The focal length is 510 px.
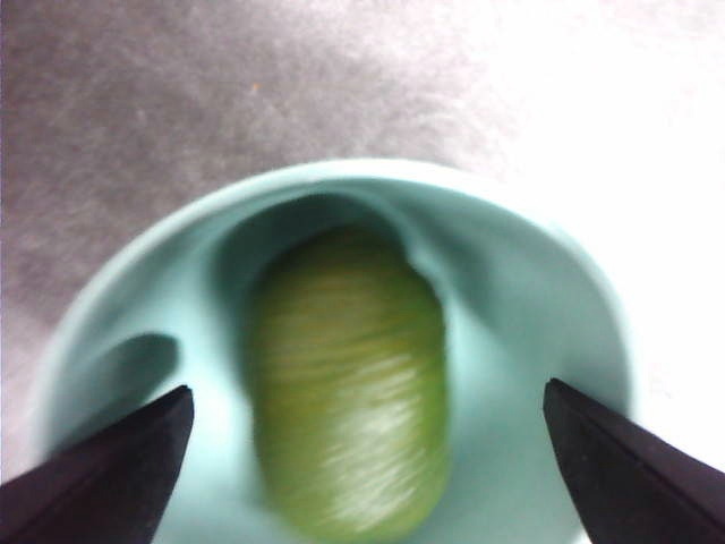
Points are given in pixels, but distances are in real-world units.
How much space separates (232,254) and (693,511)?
109 millimetres

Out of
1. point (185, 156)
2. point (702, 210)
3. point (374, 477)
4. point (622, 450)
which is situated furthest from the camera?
point (702, 210)

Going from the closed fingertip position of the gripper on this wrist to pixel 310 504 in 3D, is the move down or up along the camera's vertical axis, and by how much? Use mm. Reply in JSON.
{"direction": "down", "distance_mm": 22}

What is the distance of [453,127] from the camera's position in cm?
15.0

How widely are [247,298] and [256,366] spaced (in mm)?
22

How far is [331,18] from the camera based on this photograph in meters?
0.135

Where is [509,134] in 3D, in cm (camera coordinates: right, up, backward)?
(4.1, 4.1, -15.3)

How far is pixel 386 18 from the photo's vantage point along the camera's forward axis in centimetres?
13.8

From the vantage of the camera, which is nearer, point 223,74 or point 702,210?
point 223,74

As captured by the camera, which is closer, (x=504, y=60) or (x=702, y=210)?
(x=504, y=60)

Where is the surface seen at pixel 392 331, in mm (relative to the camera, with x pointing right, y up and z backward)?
(5, -13, -112)

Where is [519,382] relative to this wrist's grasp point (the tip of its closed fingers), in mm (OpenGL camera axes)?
(40, -1, -20)

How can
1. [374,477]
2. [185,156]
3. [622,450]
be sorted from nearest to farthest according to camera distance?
[622,450], [374,477], [185,156]

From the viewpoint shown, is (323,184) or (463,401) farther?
(463,401)

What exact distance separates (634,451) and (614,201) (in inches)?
3.99

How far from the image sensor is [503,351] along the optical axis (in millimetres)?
146

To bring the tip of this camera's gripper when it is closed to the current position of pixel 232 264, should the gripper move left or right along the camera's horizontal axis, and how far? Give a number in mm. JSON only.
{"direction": "left", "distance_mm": 37}

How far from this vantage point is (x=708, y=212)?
174mm

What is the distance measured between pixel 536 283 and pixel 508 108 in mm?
54

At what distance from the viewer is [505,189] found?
15.7 cm

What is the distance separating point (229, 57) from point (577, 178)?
10.8cm

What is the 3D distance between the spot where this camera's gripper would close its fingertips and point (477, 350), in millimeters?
41

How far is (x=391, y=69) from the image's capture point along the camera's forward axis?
0.465 feet

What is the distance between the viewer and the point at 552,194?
0.161m

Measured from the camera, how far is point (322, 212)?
13.5 centimetres

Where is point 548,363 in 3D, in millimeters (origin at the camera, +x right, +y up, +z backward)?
(47, -24, -136)

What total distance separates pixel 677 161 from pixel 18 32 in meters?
0.190
